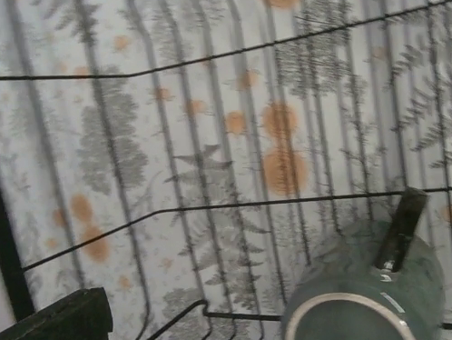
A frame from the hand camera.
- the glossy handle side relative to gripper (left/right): Right
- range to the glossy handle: 0.22 m
